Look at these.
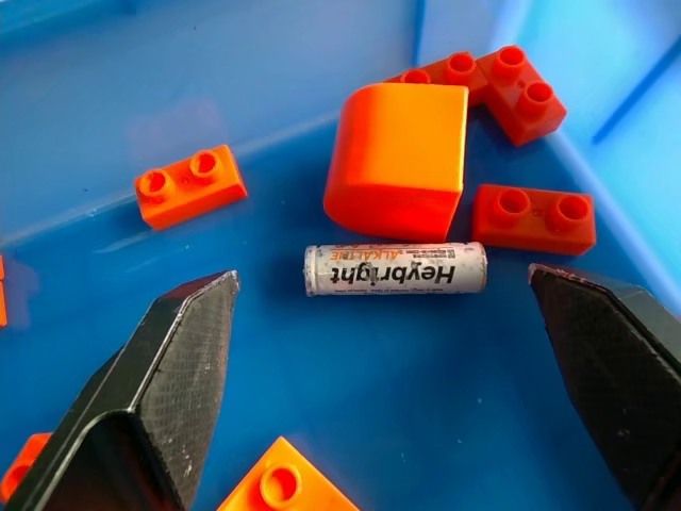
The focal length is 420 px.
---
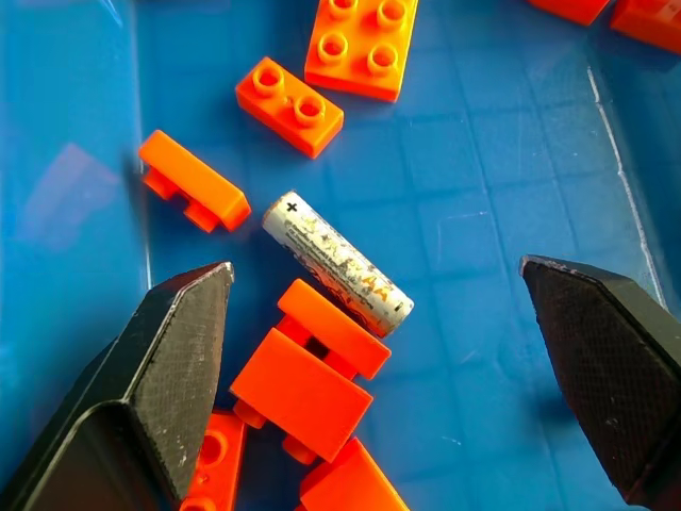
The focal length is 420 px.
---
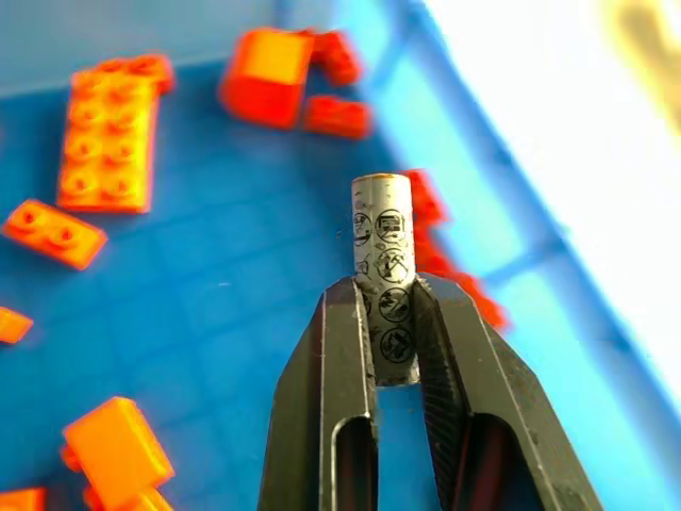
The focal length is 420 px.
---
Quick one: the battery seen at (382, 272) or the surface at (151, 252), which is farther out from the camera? the surface at (151, 252)
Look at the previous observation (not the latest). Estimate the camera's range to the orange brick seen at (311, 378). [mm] 101 millimetres
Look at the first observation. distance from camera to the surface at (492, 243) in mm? 119 millimetres
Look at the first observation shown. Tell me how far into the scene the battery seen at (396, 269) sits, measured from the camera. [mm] 110 millimetres
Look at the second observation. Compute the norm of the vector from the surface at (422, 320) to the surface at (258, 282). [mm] 50 millimetres
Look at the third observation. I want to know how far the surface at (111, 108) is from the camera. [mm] 181 millimetres
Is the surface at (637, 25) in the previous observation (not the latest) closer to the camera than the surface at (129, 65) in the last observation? yes
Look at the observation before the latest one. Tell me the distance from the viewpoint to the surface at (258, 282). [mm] 123 millimetres
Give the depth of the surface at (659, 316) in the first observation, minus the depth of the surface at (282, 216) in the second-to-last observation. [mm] -46 millimetres
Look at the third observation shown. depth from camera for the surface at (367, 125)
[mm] 201 millimetres
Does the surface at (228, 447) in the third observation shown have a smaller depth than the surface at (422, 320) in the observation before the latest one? no
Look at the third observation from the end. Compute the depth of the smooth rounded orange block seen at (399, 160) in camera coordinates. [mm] 98 millimetres
